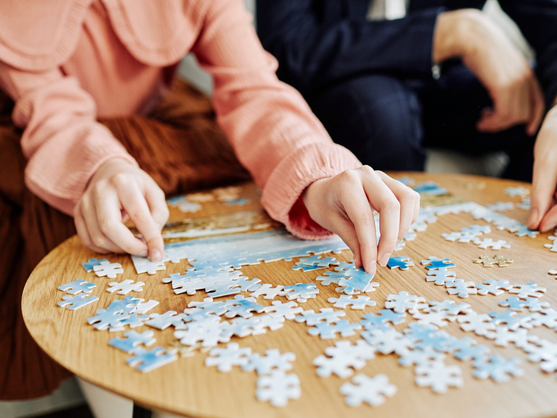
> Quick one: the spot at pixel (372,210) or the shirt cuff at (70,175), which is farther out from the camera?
I'd go with the shirt cuff at (70,175).
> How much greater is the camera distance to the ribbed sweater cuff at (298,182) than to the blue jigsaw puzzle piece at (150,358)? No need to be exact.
by 19 cm
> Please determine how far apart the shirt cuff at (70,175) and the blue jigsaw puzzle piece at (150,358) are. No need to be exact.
Approximately 29 cm.
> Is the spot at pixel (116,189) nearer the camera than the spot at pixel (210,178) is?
Yep
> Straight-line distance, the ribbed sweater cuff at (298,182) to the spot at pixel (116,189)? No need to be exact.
They're about 17 cm apart.
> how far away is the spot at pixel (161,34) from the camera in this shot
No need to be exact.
The spot at pixel (161,34) sits about 87 cm away.
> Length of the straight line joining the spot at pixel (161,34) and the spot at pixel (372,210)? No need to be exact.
Around 44 cm.
